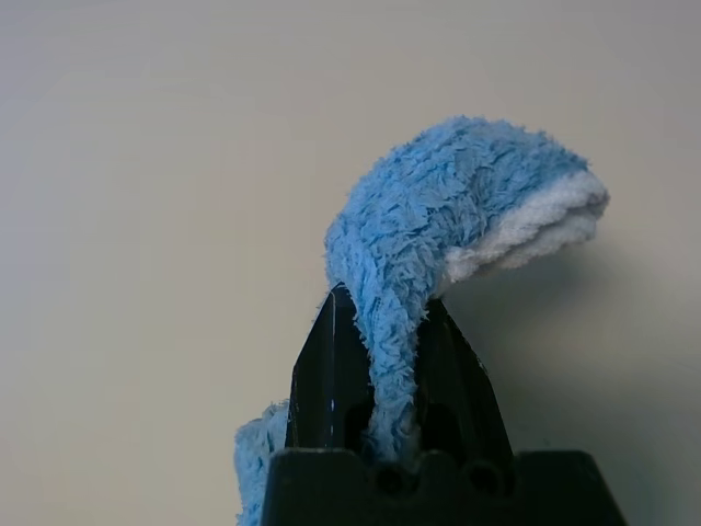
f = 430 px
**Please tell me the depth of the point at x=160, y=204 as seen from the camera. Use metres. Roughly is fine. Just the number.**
0.31

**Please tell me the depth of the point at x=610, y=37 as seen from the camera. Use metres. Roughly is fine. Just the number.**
0.28

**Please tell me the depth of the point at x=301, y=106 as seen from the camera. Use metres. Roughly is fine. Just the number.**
0.32

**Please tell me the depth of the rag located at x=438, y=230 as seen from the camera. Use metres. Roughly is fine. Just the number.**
0.10

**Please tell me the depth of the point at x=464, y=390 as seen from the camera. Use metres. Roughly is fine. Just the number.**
0.08

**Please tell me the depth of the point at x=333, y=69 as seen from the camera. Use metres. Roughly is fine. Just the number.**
0.33

